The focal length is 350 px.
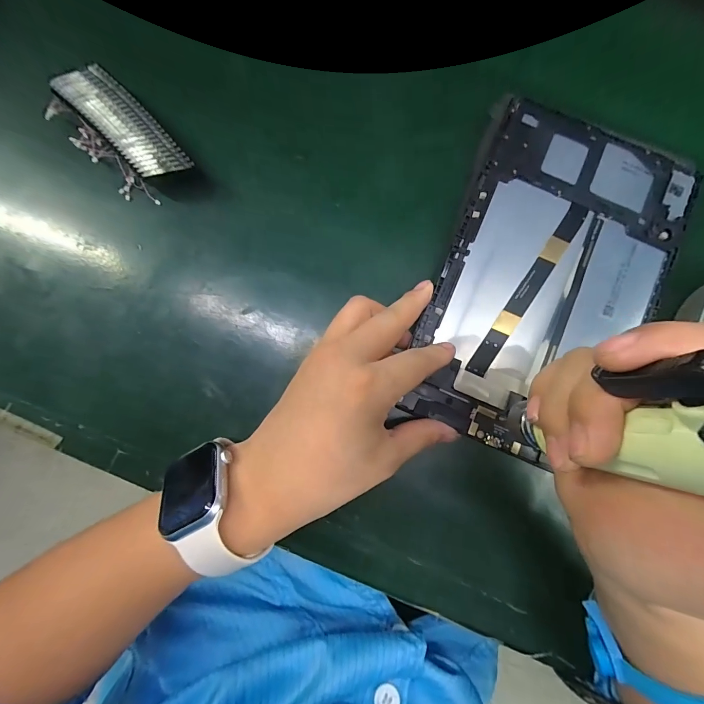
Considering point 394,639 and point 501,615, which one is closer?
point 501,615

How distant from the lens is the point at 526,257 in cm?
24.7

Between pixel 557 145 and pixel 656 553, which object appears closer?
pixel 656 553

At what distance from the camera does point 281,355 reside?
255mm

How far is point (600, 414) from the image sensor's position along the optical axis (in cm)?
12.7

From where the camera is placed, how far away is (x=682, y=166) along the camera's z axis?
253mm

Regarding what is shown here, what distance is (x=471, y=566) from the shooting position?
9.67 inches

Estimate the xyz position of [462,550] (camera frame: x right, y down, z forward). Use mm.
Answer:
(78, 141, 247)

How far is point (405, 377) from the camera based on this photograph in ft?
0.613

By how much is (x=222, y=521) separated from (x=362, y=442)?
82mm

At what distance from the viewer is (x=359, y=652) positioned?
261mm

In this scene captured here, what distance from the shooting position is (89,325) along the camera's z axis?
24.5 centimetres

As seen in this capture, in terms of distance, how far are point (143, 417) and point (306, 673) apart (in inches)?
8.58

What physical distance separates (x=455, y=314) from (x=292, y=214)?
0.457ft

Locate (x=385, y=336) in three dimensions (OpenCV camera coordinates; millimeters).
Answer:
(20, -9, 204)

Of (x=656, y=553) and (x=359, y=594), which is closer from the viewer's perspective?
(x=656, y=553)

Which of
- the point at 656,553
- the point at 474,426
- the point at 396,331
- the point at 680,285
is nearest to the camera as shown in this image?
the point at 656,553

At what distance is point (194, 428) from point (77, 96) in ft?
0.779

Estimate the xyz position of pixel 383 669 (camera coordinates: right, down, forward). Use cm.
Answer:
(2.3, 23.7, 26.1)

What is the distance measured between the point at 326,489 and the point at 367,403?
0.052m

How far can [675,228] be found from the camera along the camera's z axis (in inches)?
9.75

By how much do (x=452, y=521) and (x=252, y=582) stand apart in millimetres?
174

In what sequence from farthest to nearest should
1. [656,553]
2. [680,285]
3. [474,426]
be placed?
[680,285]
[474,426]
[656,553]
